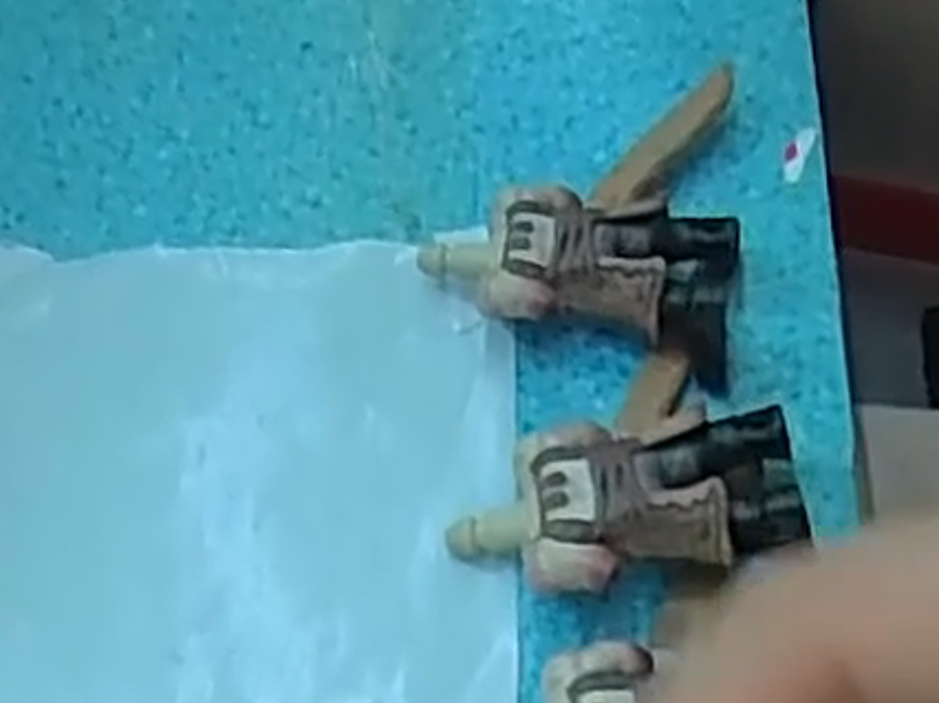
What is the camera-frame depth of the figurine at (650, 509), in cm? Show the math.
Edge pixels: (444, 533), (796, 475)
Physical size across the view: about 6.1 cm
Apparent size = sqrt((796 - 444)^2 + (533 - 475)^2) = 357 px
Focal length: about 1550 px
Distance = focal length * physical size / apparent size = 1550 * 6.1 / 357 = 26.5 cm
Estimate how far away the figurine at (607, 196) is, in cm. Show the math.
Edge pixels: (419, 265), (734, 74)
Physical size across the view: about 7.4 cm
Apparent size = sqrt((734 - 419)^2 + (265 - 74)^2) = 368 px
Distance = focal length * physical size / apparent size = 1550 * 7.4 / 368 = 31.2 cm
